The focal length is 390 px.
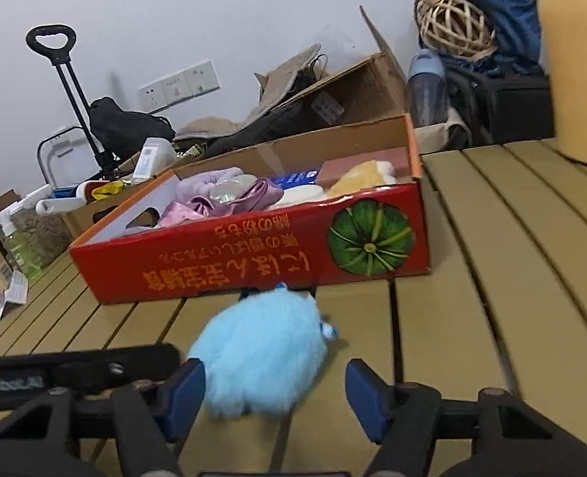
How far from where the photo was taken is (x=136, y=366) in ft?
0.71

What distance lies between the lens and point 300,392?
187 millimetres

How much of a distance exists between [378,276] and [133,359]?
6.73 inches

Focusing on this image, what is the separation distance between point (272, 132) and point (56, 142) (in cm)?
101.4

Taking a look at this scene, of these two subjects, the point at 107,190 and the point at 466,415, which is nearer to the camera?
the point at 466,415

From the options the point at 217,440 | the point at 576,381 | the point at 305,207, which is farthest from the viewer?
the point at 305,207

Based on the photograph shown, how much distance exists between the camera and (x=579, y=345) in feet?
0.53

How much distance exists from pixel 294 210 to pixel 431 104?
443 millimetres

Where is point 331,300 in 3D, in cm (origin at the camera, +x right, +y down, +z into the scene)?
(2.6, 4.2, 26.6)

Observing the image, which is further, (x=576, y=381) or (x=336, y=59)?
(x=336, y=59)

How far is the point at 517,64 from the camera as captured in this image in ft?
2.24

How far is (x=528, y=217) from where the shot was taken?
284mm

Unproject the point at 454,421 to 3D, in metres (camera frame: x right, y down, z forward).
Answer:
(0.040, 0.043, 0.081)

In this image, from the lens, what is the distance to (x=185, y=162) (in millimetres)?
607

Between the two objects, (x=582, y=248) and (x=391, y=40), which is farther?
(x=391, y=40)

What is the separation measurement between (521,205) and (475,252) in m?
0.09

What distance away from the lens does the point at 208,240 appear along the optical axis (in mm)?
282

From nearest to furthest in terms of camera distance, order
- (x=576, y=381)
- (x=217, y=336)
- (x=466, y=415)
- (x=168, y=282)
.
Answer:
(x=466, y=415) < (x=576, y=381) < (x=217, y=336) < (x=168, y=282)

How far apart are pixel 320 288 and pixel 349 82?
1.576 ft

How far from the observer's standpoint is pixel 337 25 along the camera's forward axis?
90.7cm

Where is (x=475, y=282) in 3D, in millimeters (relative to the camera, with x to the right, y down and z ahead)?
(123, 27, 242)

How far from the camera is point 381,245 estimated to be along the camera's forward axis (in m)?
0.25

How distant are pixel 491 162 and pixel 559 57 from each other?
15.5cm
